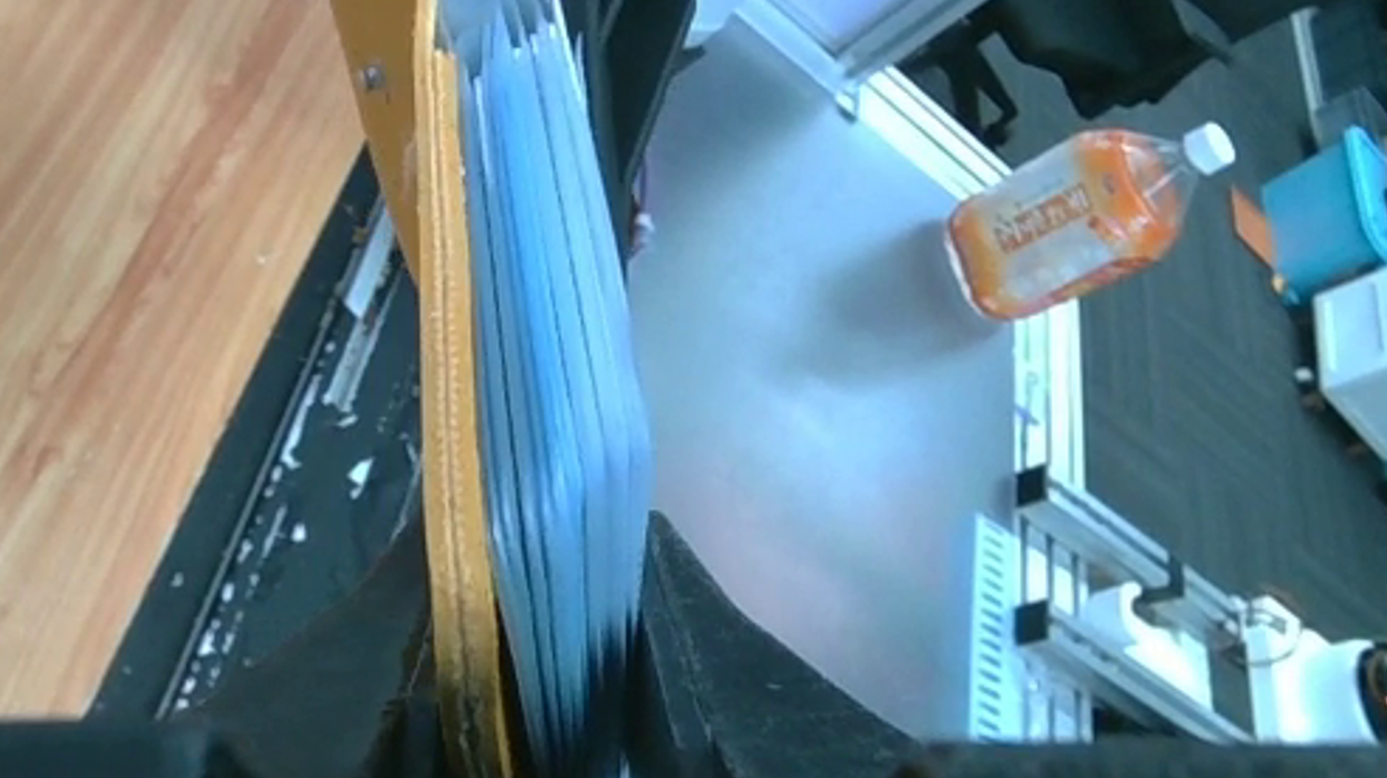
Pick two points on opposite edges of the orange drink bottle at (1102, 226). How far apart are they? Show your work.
Real size ≈ 10.4 cm
Edge pixels: (1062, 141), (1125, 273)
Size in pixels = √((1125 - 1062)² + (273 - 141)²) = 146 px
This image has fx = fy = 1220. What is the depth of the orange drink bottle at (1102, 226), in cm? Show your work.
Depth = focal length · real size / size in pixels = 1220 · 10.4 / 146 = 86.9 cm
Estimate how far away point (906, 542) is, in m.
0.784
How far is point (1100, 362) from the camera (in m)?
2.916
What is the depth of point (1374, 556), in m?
3.471
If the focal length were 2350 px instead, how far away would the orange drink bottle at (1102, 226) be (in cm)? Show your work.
Depth = focal length · real size / size in pixels = 2350 · 10.4 / 146 = 167.4 cm
